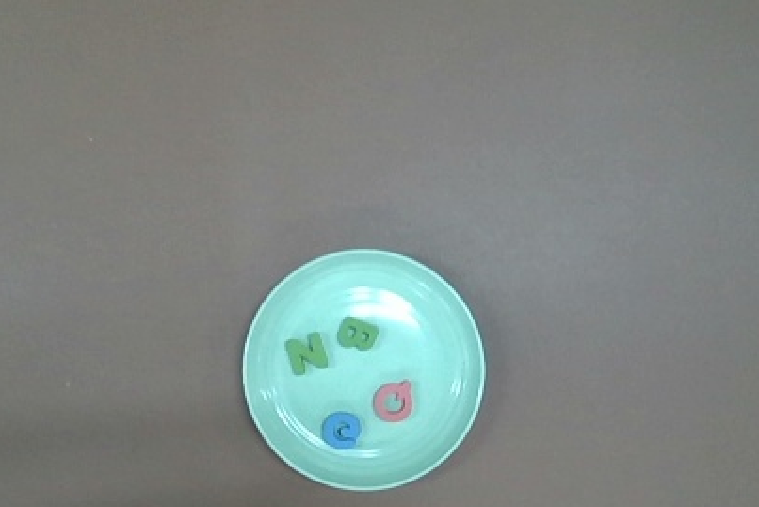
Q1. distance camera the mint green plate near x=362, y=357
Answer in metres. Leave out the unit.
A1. 0.619

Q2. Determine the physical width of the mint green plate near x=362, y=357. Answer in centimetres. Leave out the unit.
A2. 19.9

